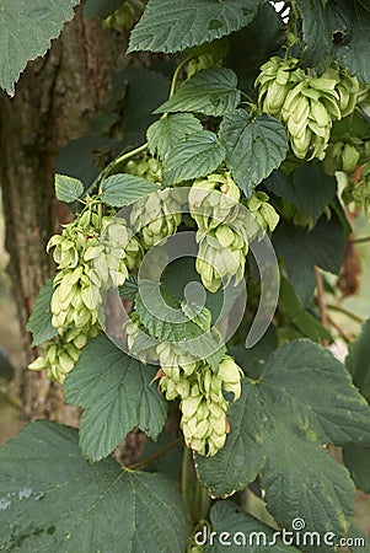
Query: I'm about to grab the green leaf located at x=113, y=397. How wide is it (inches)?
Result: About 2.6 in, judging by the image.
